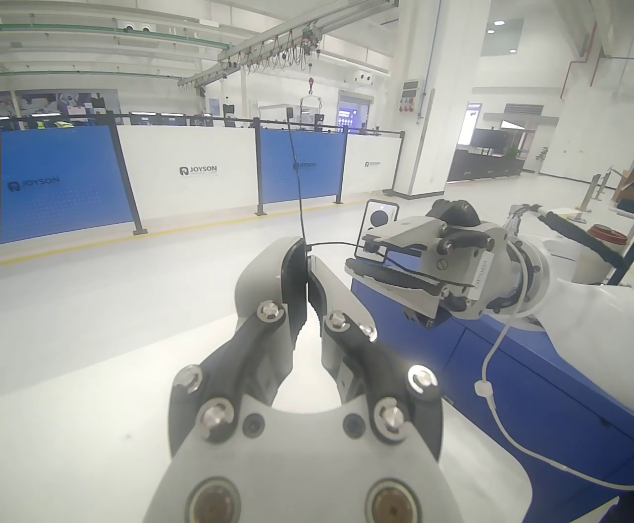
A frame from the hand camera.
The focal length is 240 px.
Depth comparison between pixel 486,494 and pixel 531,146: which is farther? pixel 531,146
Depth comparison between pixel 82,348 and pixel 488,331: which is farther? pixel 82,348
Depth comparison between pixel 335,42 and pixel 49,208: which is farther? pixel 335,42
I'd like the distance from the camera to pixel 256,183. Use metres. Leave out the unit. 3.06
